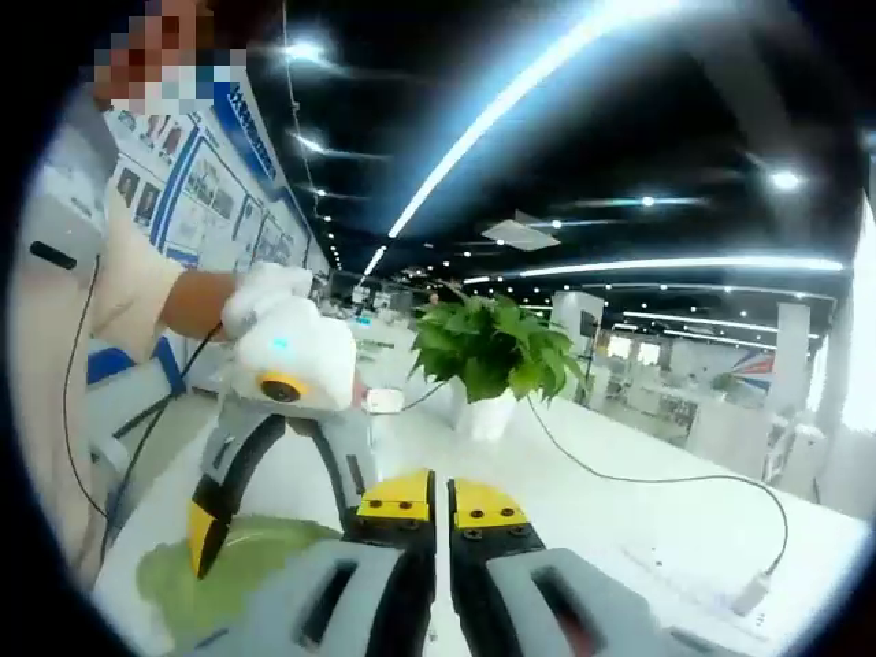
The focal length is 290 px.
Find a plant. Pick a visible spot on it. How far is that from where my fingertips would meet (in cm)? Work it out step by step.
Where the fingertips would meet: at (479, 456), depth ≈ 12.8 cm
Plant: at (487, 342), depth ≈ 53.2 cm
Ahead = object depth - fingertip depth = 53.2 - 12.8 = 40.4 cm
Right of the fingertips ≈ 4.8 cm
Down from the fingertips ≈ -4.7 cm
Straight-line distance = √(ahead² + right² + down²) = √(40.4² + 4.8² + (-4.7)²) = 41.0 cm
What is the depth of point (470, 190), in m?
3.469
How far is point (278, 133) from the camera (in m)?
2.100
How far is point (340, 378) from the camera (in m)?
0.131
